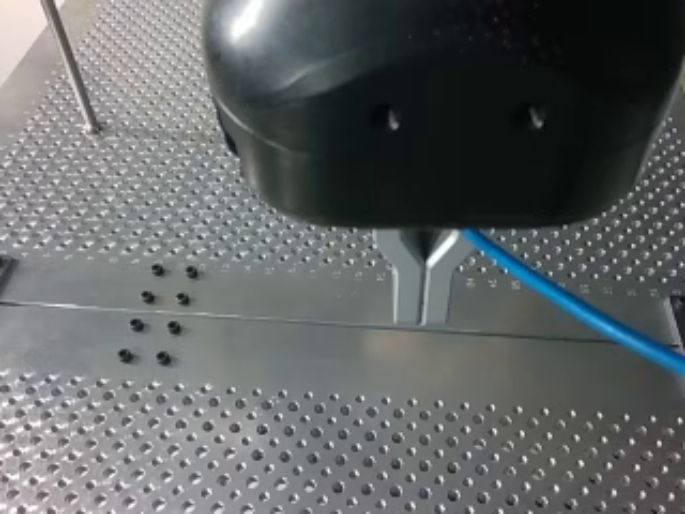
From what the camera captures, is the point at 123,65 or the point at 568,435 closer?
the point at 568,435

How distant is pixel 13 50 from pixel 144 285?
0.458 meters

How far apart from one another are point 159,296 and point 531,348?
0.317 metres

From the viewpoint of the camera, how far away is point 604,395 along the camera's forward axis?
493mm

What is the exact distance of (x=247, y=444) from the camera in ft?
1.562

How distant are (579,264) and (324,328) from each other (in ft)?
0.787

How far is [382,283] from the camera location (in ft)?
1.875

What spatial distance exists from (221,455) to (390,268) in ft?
0.716

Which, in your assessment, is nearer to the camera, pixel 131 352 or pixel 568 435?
pixel 568 435

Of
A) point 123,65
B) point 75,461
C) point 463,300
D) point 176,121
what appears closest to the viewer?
point 75,461

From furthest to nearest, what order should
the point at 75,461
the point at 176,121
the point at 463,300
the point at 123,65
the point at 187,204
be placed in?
the point at 123,65 > the point at 176,121 > the point at 187,204 > the point at 463,300 > the point at 75,461

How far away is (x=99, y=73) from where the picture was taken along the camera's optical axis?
0.791 metres

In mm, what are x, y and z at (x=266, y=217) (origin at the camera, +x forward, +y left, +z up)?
(628, 73, 38)

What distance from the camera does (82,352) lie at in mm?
528

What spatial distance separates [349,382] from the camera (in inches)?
19.89

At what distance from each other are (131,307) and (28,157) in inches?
9.56

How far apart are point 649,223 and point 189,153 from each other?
468 millimetres

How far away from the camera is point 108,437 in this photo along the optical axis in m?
0.477

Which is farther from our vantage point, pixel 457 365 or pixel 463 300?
pixel 463 300

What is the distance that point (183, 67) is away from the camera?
2.623 ft

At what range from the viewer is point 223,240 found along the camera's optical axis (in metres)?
0.609

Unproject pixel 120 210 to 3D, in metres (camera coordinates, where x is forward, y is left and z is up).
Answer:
(0.636, 0.211, 0.044)

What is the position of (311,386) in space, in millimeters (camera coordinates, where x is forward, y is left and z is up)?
(503, 24, -101)
